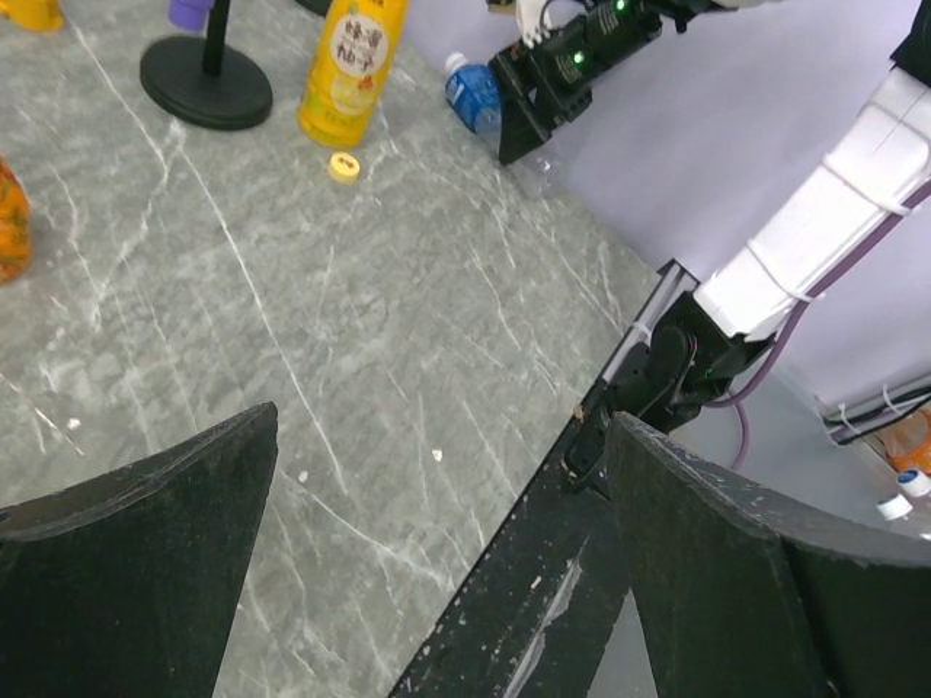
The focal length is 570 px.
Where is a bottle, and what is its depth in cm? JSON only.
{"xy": [346, 76], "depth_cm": 50.5}
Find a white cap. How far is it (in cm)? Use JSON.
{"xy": [893, 508], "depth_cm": 64.3}
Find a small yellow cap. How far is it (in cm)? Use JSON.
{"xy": [344, 167], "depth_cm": 55.1}
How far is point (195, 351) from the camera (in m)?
0.402
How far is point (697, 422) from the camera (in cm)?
60.8
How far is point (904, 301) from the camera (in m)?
0.638
